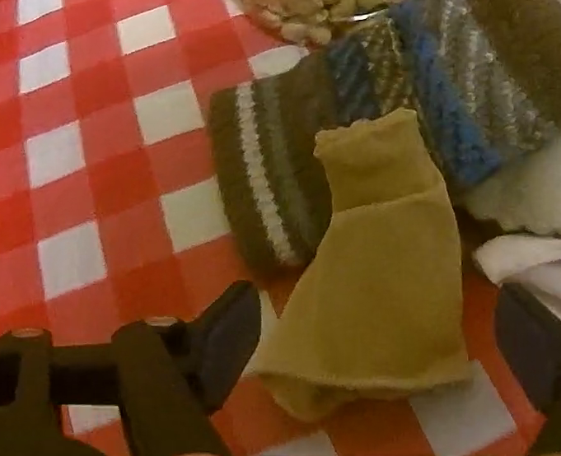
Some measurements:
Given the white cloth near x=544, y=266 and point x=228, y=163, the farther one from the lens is point x=228, y=163.
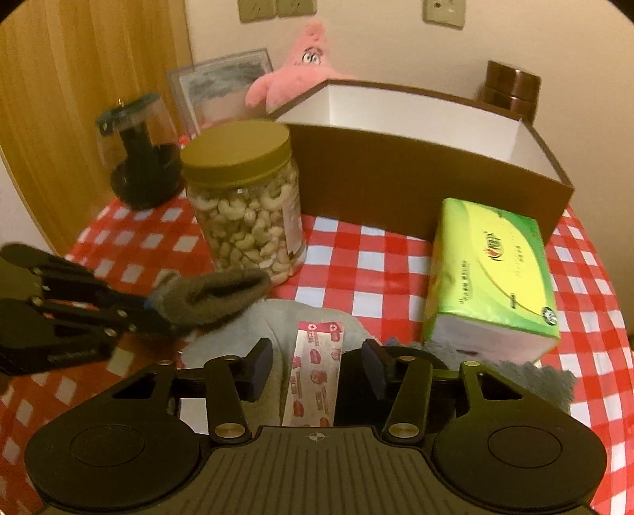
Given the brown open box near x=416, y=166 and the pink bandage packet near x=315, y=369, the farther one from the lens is the brown open box.
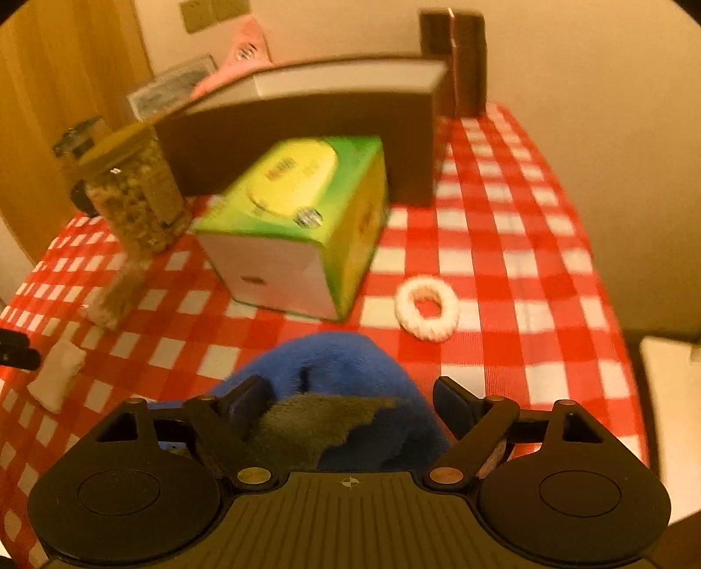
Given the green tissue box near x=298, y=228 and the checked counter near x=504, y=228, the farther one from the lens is the checked counter.
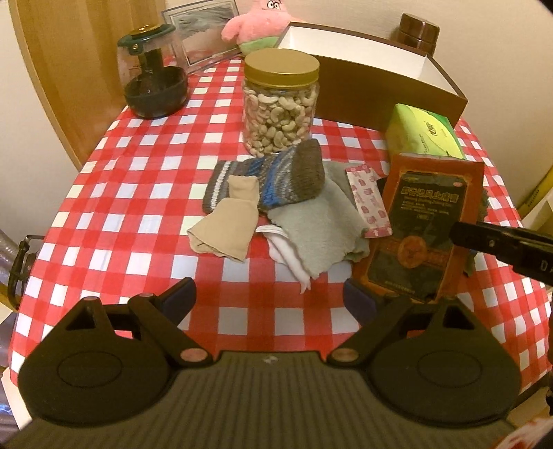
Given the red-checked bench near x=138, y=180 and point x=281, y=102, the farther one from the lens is the red-checked bench near x=138, y=180.
